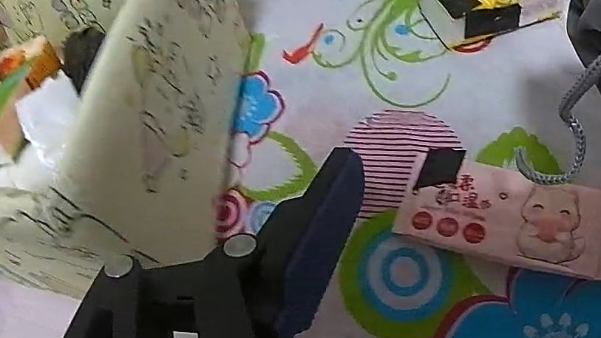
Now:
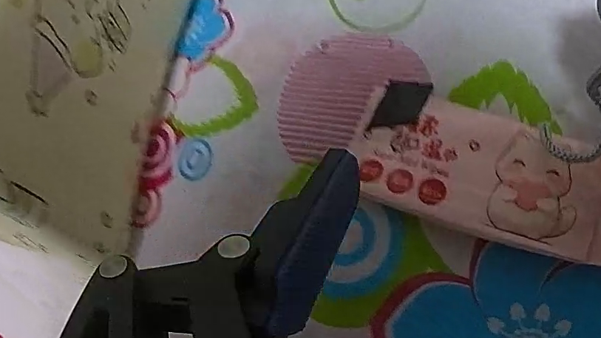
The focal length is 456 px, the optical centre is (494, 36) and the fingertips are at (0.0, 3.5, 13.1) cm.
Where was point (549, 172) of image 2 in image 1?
[562, 212]
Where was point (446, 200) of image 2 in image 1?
[485, 238]
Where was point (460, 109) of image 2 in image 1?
[488, 168]
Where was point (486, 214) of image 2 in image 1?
[517, 247]
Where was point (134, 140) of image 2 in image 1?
[212, 207]
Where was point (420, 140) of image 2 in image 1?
[460, 194]
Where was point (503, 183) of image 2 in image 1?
[528, 223]
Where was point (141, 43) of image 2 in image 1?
[212, 123]
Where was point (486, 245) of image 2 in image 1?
[518, 271]
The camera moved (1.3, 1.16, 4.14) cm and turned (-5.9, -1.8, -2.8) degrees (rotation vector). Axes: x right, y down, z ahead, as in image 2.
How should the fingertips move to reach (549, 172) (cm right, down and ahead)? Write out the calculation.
Match in image 1: (562, 212)
Lens distortion: too large to triangulate
Estimated depth ≈ 13.8 cm
Right of the camera ≈ 1.7 cm
Down from the camera ≈ 4.3 cm
Offset = (right, down, depth) − fingertips = (1.7, 4.3, 13.8) − (0.0, 3.5, 13.1) = (1.7, 0.8, 0.7) cm
Between the fingers? yes
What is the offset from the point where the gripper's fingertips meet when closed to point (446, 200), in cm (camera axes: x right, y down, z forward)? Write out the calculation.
Match in image 1: (485, 238)
Lens distortion: noticeable, but triangulation still works here
With the camera's turn undone = (485, 238) rotated by (5.9, 1.8, 2.8) degrees = (491, 184)
Shift in x = 491 − 446 = 45 px
Pixels from centre = 491 − 494 = -3 px
Depth = (focal length × move right − pixels from centre × move ahead) / shift = (456 × 1.3 − (-3) × 4.14) / 45 = (592.8 − (-12.42)) / 45 = 605.22 / 45 = 13.4 cm
Right of the camera ≈ -1.5 cm
Down from the camera ≈ 5.0 cm
Offset = (right, down, depth) − fingertips = (-1.5, 5.0, 13.4) − (0.0, 3.5, 13.1) = (-1.5, 1.5, 0.3) cm
Between the fingers? maybe
